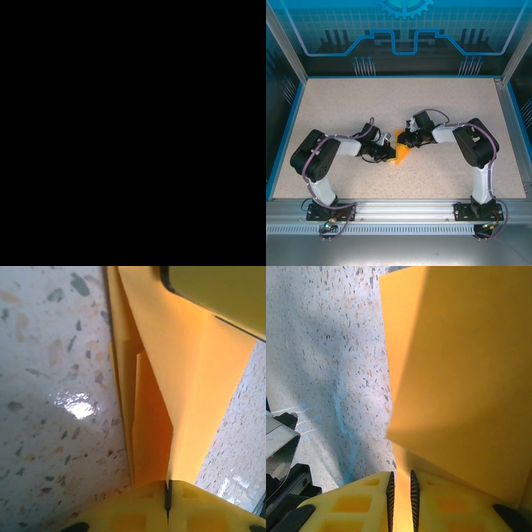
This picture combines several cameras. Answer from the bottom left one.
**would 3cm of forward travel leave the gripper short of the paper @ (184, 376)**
No.

